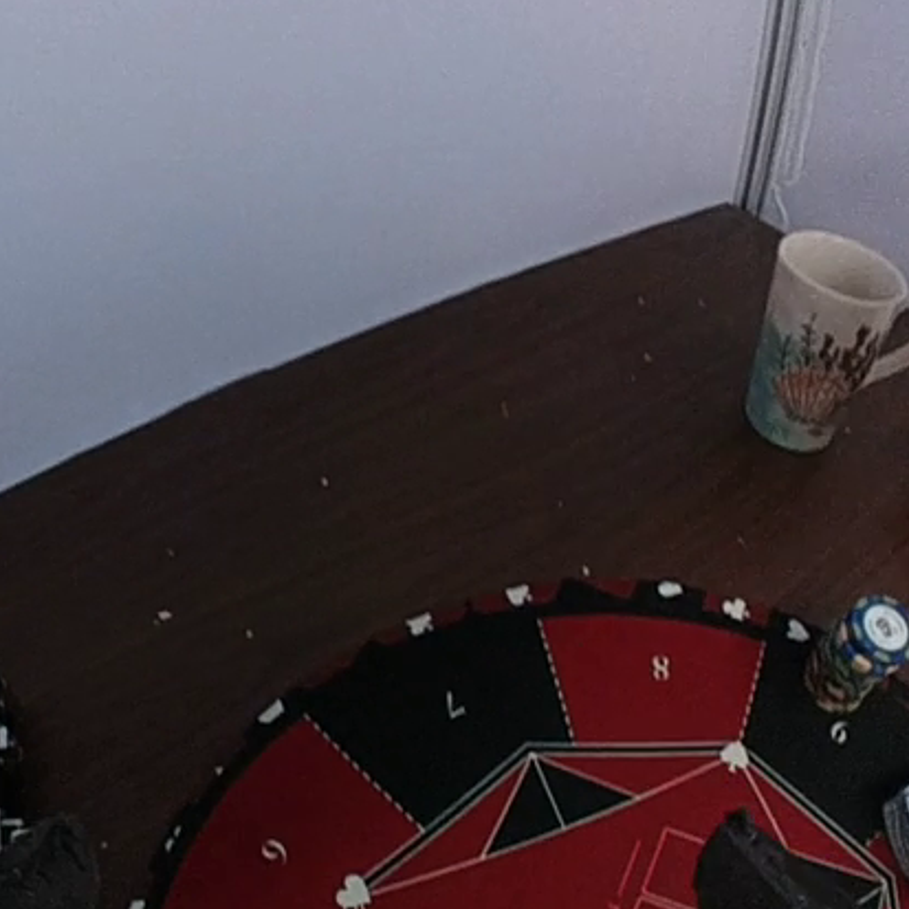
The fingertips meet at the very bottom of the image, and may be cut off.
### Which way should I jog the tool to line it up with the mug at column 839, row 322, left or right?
right

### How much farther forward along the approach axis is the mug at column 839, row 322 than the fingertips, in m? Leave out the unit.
0.346

